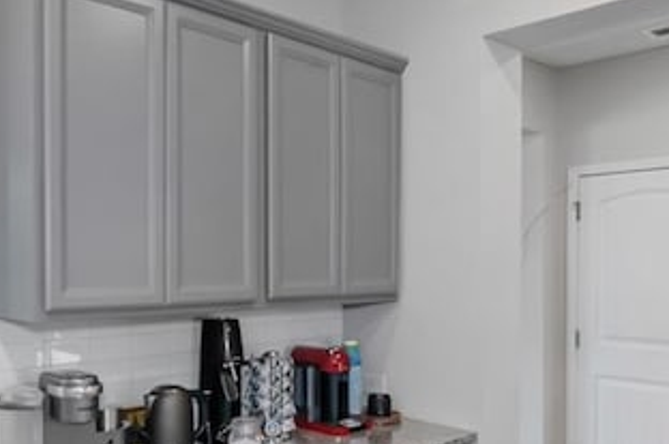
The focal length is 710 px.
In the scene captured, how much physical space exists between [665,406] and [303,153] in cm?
295

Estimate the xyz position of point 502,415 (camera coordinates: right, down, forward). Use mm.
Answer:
(619, 725, 2650)

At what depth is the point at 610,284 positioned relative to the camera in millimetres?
4460

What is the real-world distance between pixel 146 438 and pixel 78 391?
37 cm

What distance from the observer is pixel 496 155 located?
106 inches

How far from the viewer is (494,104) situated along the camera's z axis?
107 inches

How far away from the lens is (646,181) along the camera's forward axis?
4.36 metres

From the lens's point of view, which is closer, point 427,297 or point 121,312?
point 121,312

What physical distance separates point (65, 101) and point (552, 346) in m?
3.60

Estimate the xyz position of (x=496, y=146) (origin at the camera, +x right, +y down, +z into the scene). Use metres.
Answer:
(0.58, -0.26, 2.70)

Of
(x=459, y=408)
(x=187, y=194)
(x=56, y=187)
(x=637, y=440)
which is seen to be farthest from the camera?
(x=637, y=440)

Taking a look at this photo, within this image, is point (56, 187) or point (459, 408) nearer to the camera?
point (56, 187)

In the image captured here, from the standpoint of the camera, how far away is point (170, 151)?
6.71 feet

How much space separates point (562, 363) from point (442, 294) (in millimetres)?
2192

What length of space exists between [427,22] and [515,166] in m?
0.65

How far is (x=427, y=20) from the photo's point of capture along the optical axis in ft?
9.42

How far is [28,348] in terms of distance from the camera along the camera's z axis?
1969mm

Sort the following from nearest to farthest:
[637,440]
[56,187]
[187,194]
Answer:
[56,187] < [187,194] < [637,440]

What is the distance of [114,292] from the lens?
1.88m

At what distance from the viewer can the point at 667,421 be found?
419cm

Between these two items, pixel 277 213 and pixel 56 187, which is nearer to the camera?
pixel 56 187

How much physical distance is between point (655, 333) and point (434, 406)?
212cm

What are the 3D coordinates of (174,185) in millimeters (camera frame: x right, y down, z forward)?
(-472, -104, 2047)
